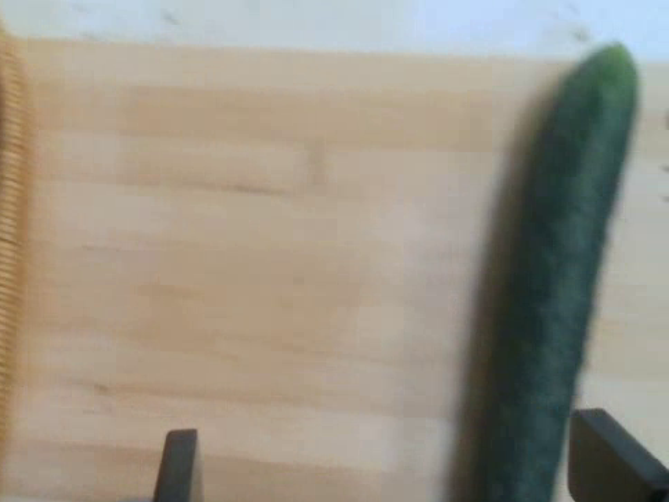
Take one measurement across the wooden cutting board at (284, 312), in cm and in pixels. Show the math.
True size ≈ 19.8 cm
Opposite edges: (26, 297), (478, 324)
Size in pixels = √((478 − 26)² + (324 − 297)²) = 453 px
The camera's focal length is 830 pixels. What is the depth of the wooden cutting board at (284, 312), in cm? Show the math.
Depth = focal length × true size / size in pixels = 830 × 19.8 / 453 = 36.3 cm
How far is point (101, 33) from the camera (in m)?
0.408
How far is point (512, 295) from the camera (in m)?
0.333
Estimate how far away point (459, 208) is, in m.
0.369
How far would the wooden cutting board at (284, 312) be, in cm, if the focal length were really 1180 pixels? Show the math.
Depth = focal length × true size / size in pixels = 1180 × 19.8 / 453 = 51.6 cm
